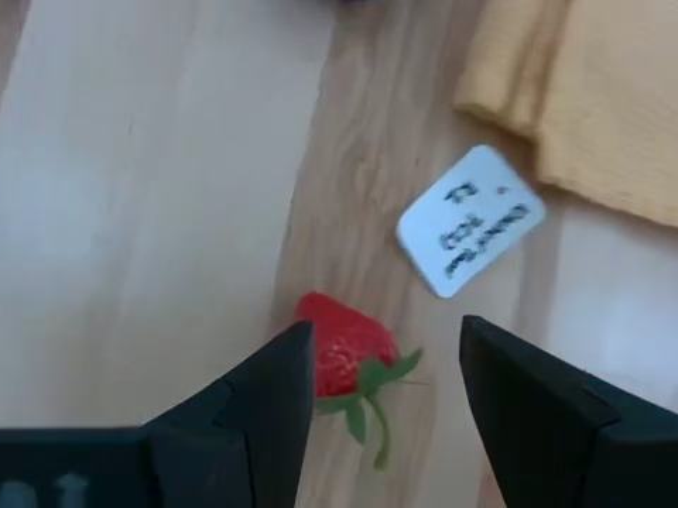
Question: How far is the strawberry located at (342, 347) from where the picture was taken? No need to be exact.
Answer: Approximately 0.12 metres

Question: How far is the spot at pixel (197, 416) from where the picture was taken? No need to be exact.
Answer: Approximately 0.06 metres

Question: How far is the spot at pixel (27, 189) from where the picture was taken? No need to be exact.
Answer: Approximately 0.13 metres

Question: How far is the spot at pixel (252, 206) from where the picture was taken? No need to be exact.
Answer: Approximately 0.15 metres

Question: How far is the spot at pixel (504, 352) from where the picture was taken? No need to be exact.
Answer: Approximately 0.08 metres

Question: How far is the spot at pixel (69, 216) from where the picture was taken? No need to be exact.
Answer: Approximately 0.13 metres

